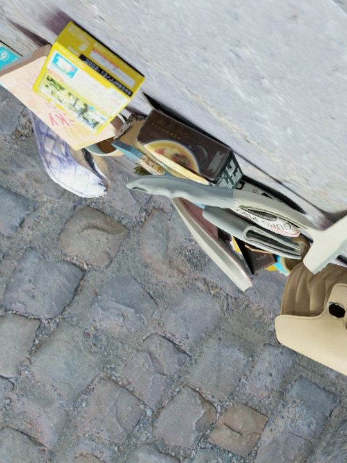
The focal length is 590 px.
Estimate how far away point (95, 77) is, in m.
0.602
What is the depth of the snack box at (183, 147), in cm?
70.1
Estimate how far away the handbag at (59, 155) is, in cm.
104.0
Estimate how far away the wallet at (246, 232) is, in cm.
82.2
